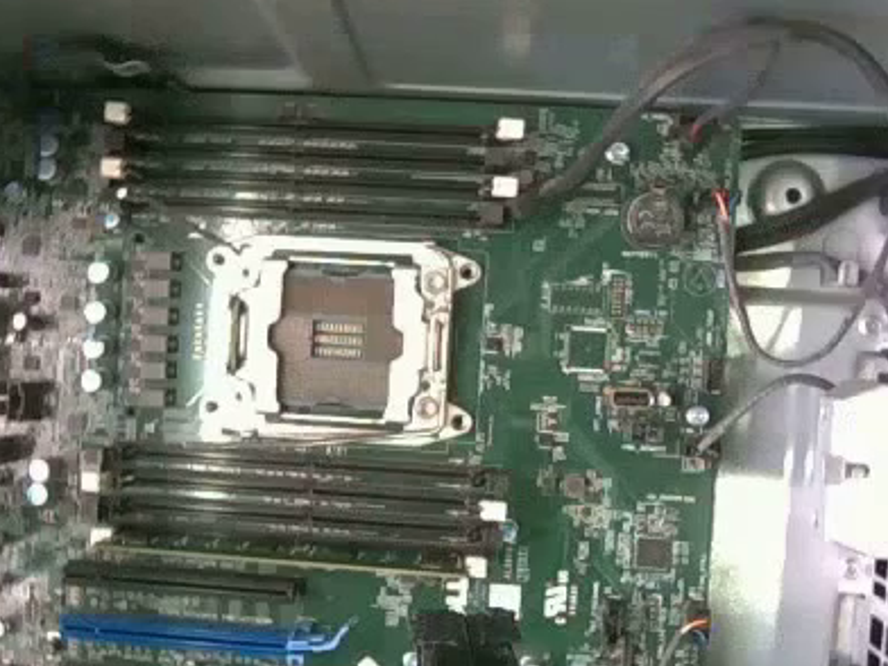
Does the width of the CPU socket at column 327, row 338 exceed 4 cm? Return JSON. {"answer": true}
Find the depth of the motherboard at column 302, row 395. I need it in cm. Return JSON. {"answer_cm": 33}
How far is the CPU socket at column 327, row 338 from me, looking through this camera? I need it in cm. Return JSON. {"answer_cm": 33}
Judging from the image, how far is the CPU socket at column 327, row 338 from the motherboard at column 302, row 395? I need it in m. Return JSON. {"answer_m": 0.02}
